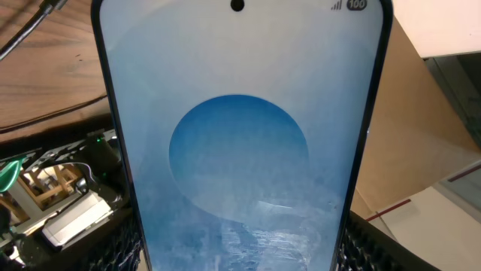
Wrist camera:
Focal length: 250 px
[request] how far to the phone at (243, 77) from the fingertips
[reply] ~5.6 centimeters
